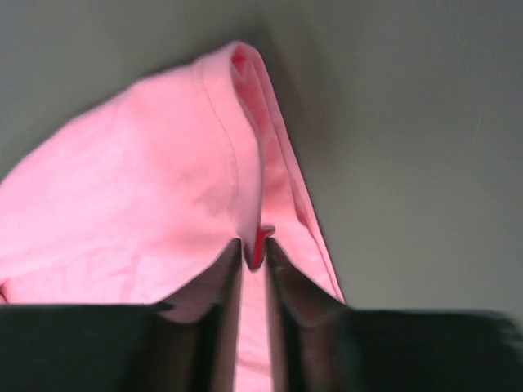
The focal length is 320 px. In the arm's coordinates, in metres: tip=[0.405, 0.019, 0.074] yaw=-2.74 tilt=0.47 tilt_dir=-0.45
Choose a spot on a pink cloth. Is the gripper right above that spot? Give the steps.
Pink cloth: at (124, 206)
Where the gripper would land: (280, 193)
Error right in the image ≈ -0.119 m
Error up in the image ≈ -0.033 m
Image right, in the arm's axes = (cos(yaw), sin(yaw)) = (cos(-2.74), sin(-2.74)) = (-0.920, -0.391)
Image up, in the arm's axes = (-sin(yaw), cos(yaw)) = (0.391, -0.920)
Move = error right × image right + error up × image up = -0.119 × (-0.920, -0.391) + (-0.033) × (0.391, -0.920) = (0.097, 0.077) m
Target = tip + move = (0.405, 0.019) + (0.097, 0.077) = (0.502, 0.096) m
Distance to move = √(0.097² + 0.077²) = 0.124 m
Lined up (within 0.02 m)? 0.124 ≥ 0.02, so no
